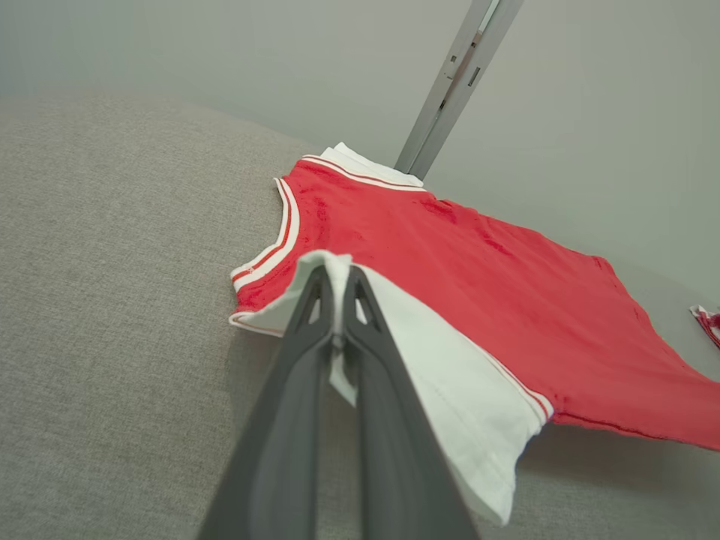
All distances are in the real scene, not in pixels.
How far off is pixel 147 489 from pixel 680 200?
112.1cm

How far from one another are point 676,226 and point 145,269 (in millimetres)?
1133

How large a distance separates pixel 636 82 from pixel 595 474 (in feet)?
2.521

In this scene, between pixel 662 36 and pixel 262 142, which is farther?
pixel 662 36

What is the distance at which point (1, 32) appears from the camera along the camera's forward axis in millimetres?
630

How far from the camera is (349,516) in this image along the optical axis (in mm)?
188

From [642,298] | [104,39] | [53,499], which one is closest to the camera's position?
[53,499]

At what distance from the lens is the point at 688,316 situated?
0.522m

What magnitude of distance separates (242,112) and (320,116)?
16.6 cm

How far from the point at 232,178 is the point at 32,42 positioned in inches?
29.03

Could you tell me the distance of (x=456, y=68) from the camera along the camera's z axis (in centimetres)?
69.8

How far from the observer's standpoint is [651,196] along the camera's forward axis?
861 millimetres

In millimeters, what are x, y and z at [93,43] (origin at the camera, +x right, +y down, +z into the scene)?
(-534, -457, 652)

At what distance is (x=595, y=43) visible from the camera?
2.205ft

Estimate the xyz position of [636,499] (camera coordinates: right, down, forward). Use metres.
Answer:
(0.190, 0.158, 0.262)

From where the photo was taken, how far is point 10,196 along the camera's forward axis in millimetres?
229

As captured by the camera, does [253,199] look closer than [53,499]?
No

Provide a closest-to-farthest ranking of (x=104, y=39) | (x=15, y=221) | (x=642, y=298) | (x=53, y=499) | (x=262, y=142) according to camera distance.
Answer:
(x=53, y=499) < (x=15, y=221) < (x=262, y=142) < (x=642, y=298) < (x=104, y=39)

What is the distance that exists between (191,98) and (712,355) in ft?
3.081

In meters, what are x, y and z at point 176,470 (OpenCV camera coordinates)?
(-0.089, 0.098, 0.171)

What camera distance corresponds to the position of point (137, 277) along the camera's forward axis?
224 millimetres

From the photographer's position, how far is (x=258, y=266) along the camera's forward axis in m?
0.262

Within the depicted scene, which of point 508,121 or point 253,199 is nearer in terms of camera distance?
point 253,199
